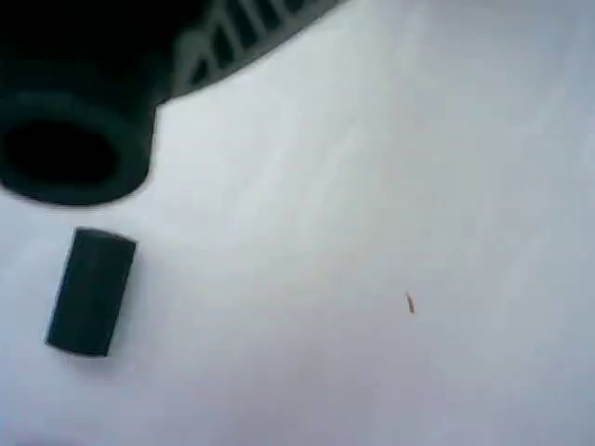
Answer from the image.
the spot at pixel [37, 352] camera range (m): 0.269
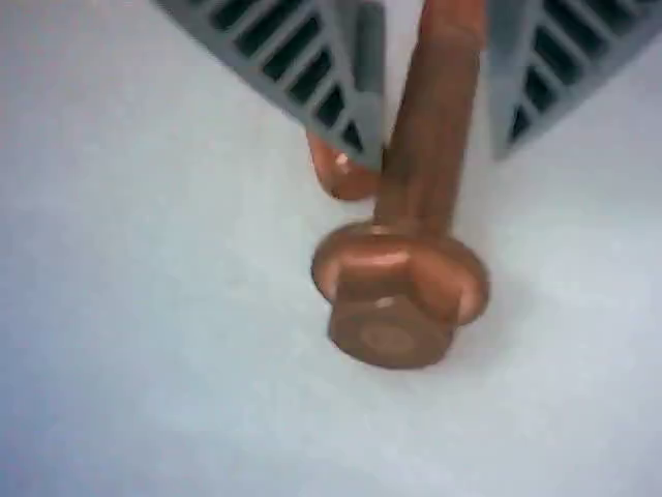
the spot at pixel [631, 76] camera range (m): 0.152
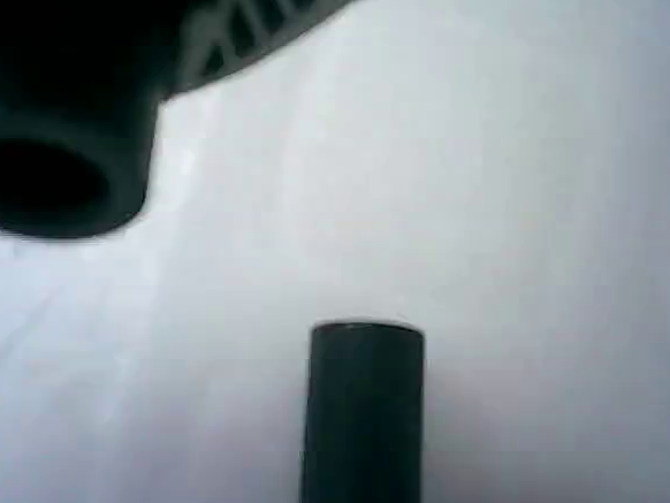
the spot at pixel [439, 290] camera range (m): 0.216
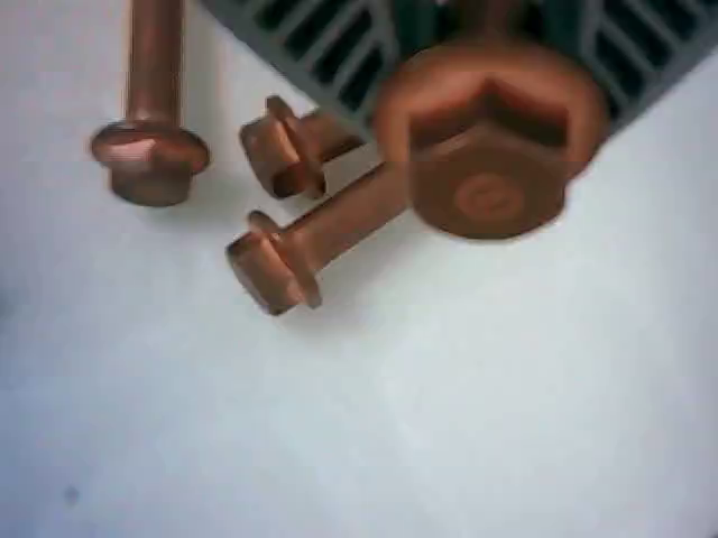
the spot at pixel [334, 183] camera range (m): 0.222
